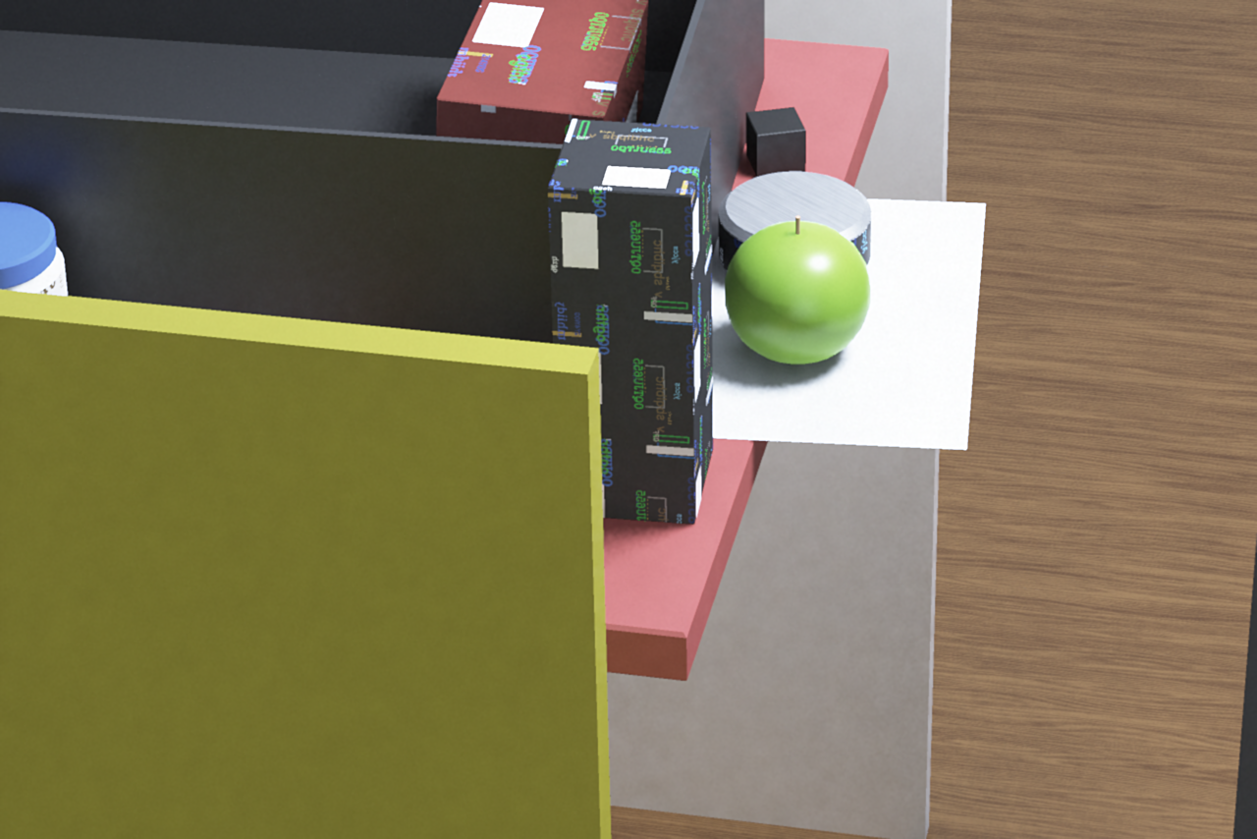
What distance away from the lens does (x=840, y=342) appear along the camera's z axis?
7.188 feet

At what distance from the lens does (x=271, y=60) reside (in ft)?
8.25

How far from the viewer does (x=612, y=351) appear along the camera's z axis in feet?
6.70

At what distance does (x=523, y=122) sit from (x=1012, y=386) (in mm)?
1394

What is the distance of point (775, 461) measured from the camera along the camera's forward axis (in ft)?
9.61

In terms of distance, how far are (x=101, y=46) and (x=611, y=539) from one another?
62.2 centimetres

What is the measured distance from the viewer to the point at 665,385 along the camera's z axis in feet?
6.72

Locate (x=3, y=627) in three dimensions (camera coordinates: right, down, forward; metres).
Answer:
(-0.271, 0.090, 1.794)

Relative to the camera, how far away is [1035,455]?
11.557 ft

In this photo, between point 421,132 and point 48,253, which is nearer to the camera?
point 48,253

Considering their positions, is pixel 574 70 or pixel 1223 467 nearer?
pixel 574 70

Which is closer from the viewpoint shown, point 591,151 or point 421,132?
point 591,151

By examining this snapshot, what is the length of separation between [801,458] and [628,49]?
24.71 inches

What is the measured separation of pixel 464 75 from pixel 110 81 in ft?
0.94

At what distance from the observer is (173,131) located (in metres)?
2.10

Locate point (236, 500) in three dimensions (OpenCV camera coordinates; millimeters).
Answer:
(-164, 34, 1730)

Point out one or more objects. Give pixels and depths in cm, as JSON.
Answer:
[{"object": "box", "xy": [639, 304], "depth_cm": 202.4}]

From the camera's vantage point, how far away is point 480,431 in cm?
168.5
